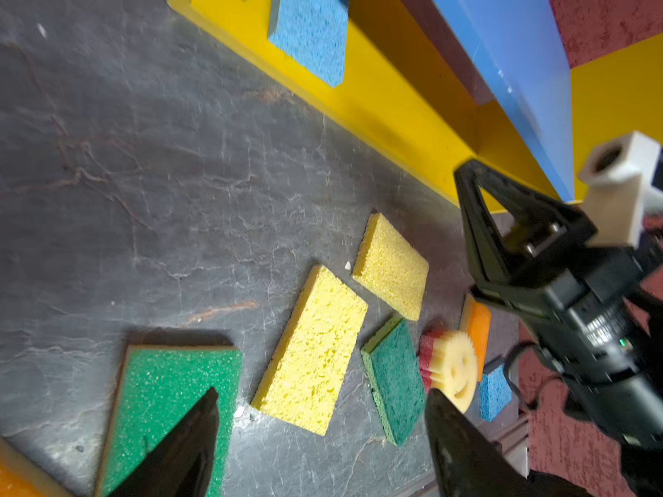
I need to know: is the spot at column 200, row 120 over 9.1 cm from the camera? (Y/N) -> Y.
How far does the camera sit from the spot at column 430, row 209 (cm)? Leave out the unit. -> 42.4
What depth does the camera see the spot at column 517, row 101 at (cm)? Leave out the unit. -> 24.0
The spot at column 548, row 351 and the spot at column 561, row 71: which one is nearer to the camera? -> spot at column 548, row 351
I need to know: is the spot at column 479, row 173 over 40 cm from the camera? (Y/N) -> N.
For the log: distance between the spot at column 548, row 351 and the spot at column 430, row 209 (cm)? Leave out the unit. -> 25.7
